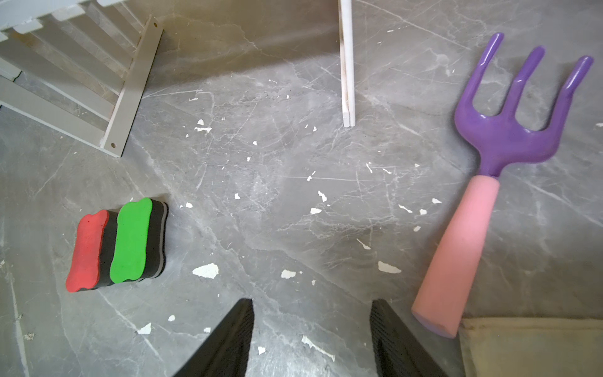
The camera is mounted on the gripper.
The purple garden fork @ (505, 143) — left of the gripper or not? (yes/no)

no

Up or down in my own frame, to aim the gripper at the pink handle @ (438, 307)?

down

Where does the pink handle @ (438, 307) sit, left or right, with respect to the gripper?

right

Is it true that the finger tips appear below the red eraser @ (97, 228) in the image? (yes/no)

yes

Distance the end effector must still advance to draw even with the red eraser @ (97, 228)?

approx. 10.8 cm

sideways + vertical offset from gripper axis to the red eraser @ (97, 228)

left 21.1 cm, then down 3.8 cm

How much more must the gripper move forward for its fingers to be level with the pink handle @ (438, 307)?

approx. 2.5 cm

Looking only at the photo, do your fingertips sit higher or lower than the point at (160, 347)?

higher

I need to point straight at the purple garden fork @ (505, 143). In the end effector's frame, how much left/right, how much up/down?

right 14.7 cm, then up 4.6 cm

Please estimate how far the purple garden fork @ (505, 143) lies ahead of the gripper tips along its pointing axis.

approx. 9.5 cm

